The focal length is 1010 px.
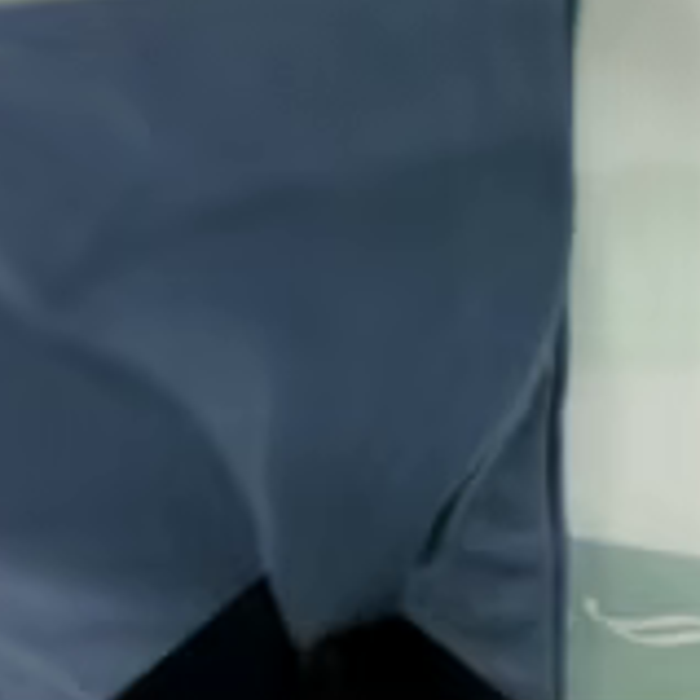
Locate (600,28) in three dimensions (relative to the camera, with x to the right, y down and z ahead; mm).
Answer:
(44, -56, 182)

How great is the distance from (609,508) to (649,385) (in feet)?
0.108

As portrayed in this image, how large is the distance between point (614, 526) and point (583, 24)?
0.348ft

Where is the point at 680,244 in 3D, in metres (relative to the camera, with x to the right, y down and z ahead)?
(0.061, -0.019, 0.191)

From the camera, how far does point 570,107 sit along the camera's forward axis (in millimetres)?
191

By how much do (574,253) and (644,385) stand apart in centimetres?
3.0

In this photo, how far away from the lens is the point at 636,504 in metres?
0.218

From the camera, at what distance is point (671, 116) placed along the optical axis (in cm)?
18.3

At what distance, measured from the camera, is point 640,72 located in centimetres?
18.2

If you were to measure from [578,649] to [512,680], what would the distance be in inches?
0.70

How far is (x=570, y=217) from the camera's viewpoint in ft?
0.656

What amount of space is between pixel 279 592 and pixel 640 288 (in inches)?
3.55

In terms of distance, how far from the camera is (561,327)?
21.1 cm

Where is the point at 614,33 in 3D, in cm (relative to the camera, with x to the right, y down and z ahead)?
(4.6, -5.5, 18.1)

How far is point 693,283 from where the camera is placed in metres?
0.193

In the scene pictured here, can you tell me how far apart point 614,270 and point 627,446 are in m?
0.039

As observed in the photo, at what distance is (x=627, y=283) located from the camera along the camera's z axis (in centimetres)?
19.9

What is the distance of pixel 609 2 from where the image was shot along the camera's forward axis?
0.180 m
